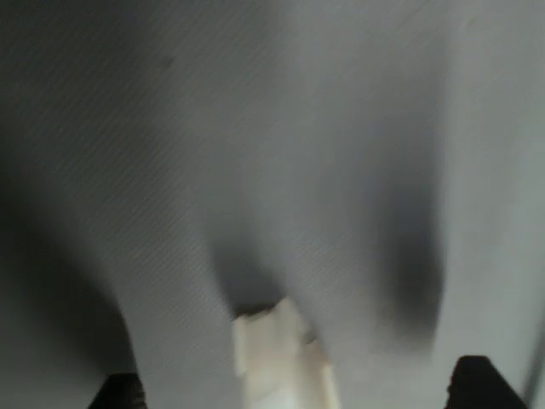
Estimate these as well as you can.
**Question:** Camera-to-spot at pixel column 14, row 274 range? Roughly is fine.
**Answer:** Roughly 12 cm.

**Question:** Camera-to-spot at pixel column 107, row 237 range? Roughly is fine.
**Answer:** It's about 11 cm away.

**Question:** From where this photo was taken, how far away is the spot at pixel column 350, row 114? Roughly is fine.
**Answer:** Its depth is about 10 cm.

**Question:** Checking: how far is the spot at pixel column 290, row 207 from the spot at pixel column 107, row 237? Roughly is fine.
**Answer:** It's about 4 cm.

